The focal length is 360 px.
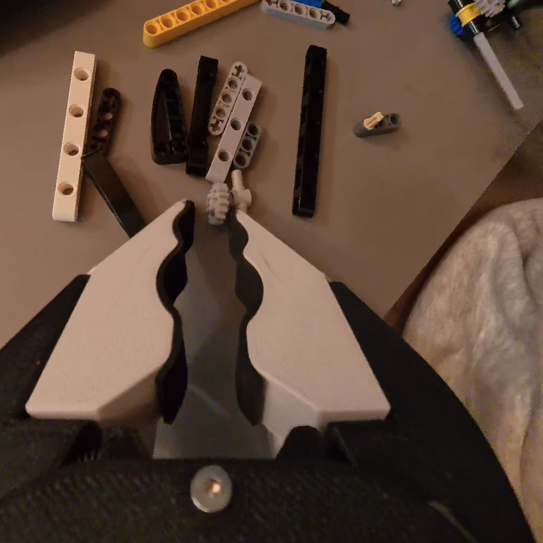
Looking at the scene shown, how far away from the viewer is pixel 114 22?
0.142m

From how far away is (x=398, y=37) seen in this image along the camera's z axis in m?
0.202

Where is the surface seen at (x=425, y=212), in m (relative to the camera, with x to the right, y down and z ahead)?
(0.077, -0.032, 0.197)

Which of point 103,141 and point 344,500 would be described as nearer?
point 344,500

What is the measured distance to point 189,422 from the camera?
14.2 centimetres

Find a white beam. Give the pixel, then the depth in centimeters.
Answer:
(75, 134), 12.5 centimeters

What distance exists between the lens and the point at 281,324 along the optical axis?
8.4 cm

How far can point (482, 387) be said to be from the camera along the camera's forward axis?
6.90 inches

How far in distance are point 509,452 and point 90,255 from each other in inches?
6.99

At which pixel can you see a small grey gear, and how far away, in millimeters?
(217, 203), 143 millimeters

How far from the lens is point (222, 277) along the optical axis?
0.499ft

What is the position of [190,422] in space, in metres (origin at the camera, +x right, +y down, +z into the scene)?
(-0.034, 0.059, 0.142)

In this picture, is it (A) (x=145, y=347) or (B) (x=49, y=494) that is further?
(A) (x=145, y=347)

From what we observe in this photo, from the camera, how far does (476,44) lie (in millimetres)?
208

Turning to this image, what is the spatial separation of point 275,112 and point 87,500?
16.5cm

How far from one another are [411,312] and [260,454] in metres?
0.104

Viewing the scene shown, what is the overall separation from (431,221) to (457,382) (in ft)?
0.256

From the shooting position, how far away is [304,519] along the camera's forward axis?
0.167ft
